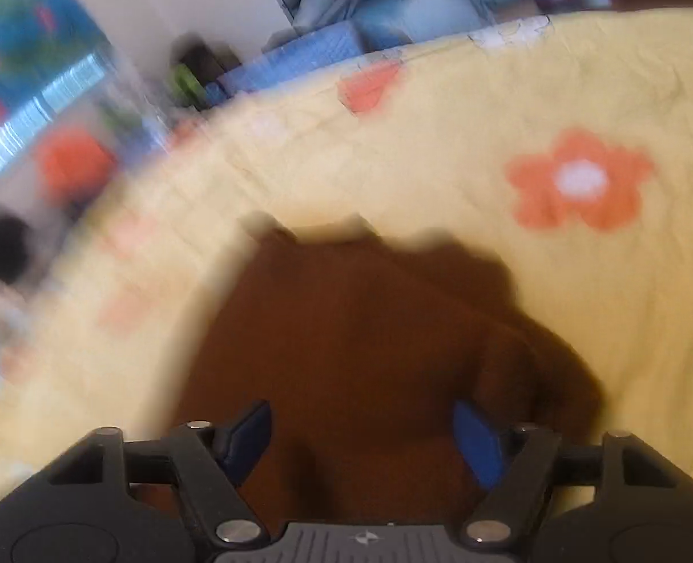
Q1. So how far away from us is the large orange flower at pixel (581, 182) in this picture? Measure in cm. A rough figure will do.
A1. About 24 cm.

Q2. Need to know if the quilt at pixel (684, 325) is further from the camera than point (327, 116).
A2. No.

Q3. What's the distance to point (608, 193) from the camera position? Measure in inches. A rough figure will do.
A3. About 9 in.

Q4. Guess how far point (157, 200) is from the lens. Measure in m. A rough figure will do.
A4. About 0.71 m.

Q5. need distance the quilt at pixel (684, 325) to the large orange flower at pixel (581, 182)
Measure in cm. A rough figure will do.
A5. About 12 cm.

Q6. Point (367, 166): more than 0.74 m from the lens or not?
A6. No.

